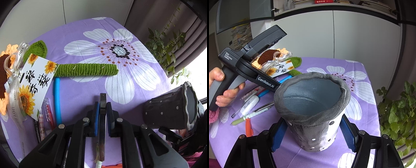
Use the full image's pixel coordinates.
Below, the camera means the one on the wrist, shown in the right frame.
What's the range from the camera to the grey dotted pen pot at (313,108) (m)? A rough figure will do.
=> Looks like 0.12m.
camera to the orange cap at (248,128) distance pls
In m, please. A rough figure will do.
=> 0.13m from the camera.
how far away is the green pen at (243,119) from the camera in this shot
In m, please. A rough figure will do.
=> 0.15m, roughly.
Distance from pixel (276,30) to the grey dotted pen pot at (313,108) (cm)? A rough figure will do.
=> Estimated: 14cm.
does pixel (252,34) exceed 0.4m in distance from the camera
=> yes
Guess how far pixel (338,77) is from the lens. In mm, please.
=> The camera is 273mm from pixel (338,77).
